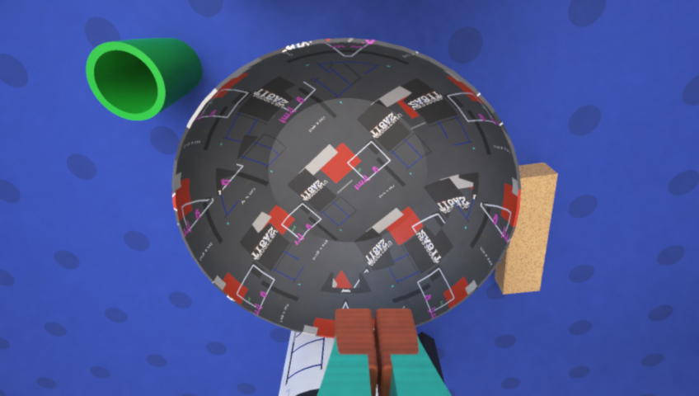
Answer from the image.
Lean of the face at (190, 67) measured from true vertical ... 4 deg
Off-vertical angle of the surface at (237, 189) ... 41 deg
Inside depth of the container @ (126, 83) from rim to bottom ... 4.0 cm
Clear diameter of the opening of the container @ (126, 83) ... 2.4 cm
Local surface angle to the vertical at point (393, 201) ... 90 deg
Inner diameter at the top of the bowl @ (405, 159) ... 15.3 cm
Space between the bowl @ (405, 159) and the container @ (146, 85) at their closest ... 1.5 cm
